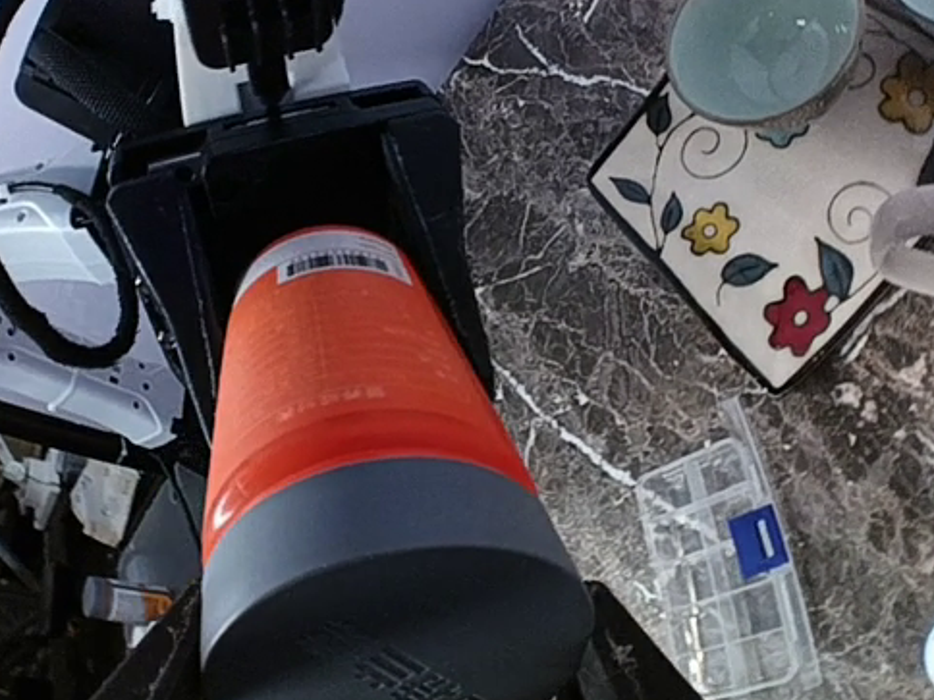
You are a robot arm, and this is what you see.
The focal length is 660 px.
planar TCP move to the pale green ceramic bowl at column 765, row 39: right by 209 mm, up by 75 mm
the square flower-patterned tile left-right relation to gripper: right
gripper advance to level with the pale green ceramic bowl at column 765, row 39: 283 mm
